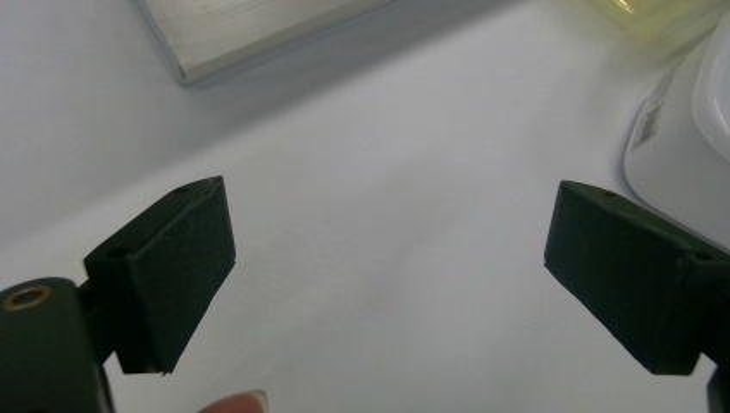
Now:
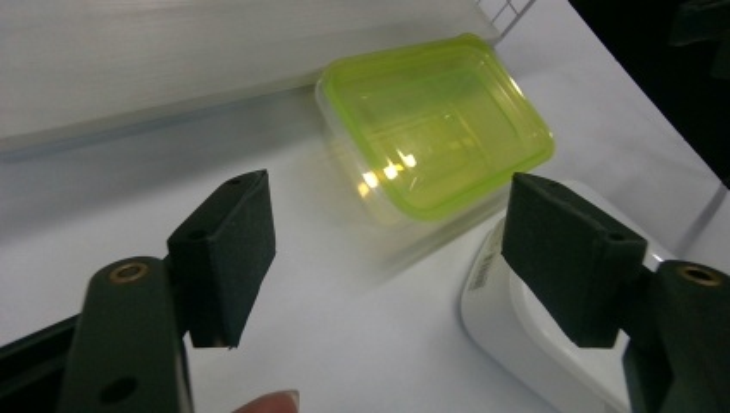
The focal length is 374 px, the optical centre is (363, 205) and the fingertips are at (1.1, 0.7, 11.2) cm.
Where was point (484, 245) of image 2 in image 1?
[646, 102]
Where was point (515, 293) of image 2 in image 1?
[701, 117]
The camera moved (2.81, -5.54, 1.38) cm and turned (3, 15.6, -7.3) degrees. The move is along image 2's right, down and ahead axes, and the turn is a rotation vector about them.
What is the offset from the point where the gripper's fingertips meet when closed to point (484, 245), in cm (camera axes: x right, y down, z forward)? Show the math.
Match in image 1: (646, 102)
Lens distortion: small
Without the rotation = (646, 102) rotated by (-3, -15.6, 7.3) degrees = (516, 161)
Parallax in y = 161 − 245 = -84 px
Pixels from centre = 161 − 205 = -44 px
Depth = (focal length × move down − pixels from centre × move ahead) ÷ parallax = (374 × (-5.54) − (-44) × 1.38) ÷ (-84) = (-2071.96 − (-60.72)) ÷ (-84) = -2011.24 ÷ (-84) = 23.9 cm
Right of the camera = (x − centre x) × depth ÷ focal length = (484 − 363) × 23.9 ÷ 374 = 7.7 cm
Down from the camera = (y − centre y) × depth ÷ focal length = (245 − 205) × 23.9 ÷ 374 = 2.6 cm
Offset = (right, down, depth) − fingertips = (7.7, 2.6, 23.9) − (1.1, 0.7, 11.2) = (6.6, 1.9, 12.7) cm
Between the fingers? no
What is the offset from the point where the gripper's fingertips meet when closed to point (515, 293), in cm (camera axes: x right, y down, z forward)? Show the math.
Match in image 1: (701, 117)
Lens distortion: small
Without the rotation = (701, 117) rotated by (-3, -15.6, 7.3) degrees = (553, 181)
Parallax in y = 181 − 293 = -112 px
Pixels from centre = 181 − 205 = -24 px
Depth = (focal length × move down − pixels from centre × move ahead) ÷ parallax = (374 × (-5.54) − (-24) × 1.38) ÷ (-112) = (-2071.96 − (-33.12)) ÷ (-112) = -2038.84 ÷ (-112) = 18.2 cm
Right of the camera = (x − centre x) × depth ÷ focal length = (515 − 363) × 18.2 ÷ 374 = 7.4 cm
Down from the camera = (y − centre y) × depth ÷ focal length = (293 − 205) × 18.2 ÷ 374 = 4.3 cm
Offset = (right, down, depth) − fingertips = (7.4, 4.3, 18.2) − (1.1, 0.7, 11.2) = (6.3, 3.6, 7.0) cm
Between the fingers? no
